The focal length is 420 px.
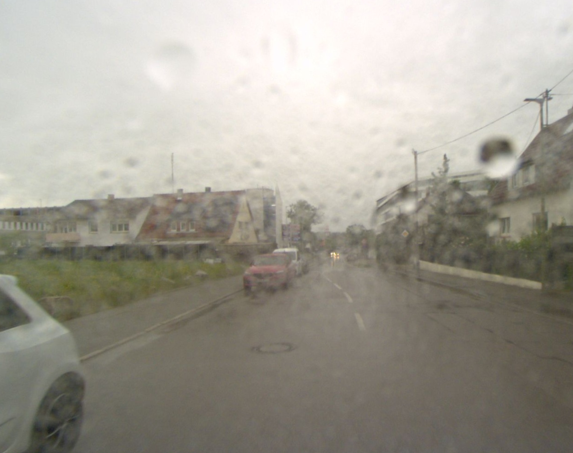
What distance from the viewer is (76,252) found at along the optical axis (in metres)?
51.0

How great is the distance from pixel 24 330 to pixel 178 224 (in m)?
49.2

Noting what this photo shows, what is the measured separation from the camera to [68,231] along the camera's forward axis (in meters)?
55.7

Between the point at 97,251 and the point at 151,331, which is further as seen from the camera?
the point at 97,251

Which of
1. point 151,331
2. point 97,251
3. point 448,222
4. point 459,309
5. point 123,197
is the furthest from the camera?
point 123,197

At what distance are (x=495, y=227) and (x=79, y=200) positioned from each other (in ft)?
174

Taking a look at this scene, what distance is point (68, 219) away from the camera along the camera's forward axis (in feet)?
183

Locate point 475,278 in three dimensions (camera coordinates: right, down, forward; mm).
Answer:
(8720, 2411, 18218)

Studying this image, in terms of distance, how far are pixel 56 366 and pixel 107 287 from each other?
1229 cm

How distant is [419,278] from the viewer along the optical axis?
72.8 ft

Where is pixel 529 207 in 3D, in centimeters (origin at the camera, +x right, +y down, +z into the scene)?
(1364, -107, 2196)

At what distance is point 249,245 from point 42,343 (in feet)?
135

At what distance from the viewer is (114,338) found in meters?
8.68

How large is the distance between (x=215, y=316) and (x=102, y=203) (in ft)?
168

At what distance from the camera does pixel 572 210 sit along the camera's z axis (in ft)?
58.9

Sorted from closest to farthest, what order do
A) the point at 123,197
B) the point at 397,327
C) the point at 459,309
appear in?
the point at 397,327
the point at 459,309
the point at 123,197

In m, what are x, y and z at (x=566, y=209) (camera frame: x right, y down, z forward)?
(13.32, -0.82, 18.39)

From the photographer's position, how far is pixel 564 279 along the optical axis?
43.3 ft

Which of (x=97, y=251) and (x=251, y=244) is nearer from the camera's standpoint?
(x=251, y=244)

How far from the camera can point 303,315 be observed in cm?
1079

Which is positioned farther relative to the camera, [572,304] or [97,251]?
[97,251]

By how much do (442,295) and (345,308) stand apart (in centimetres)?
409

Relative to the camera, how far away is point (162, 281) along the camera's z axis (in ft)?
57.1
